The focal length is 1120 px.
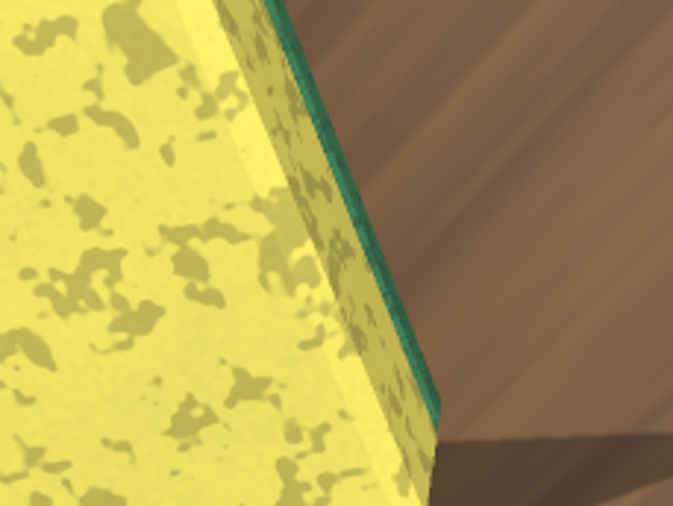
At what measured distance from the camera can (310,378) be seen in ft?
0.305

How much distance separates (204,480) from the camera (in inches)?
3.85

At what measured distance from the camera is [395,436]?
0.317 feet

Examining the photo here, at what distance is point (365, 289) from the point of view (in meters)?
0.102

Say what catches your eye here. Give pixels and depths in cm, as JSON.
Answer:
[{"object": "sponge", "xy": [39, 192], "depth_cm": 9.1}]

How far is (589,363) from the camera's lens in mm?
115
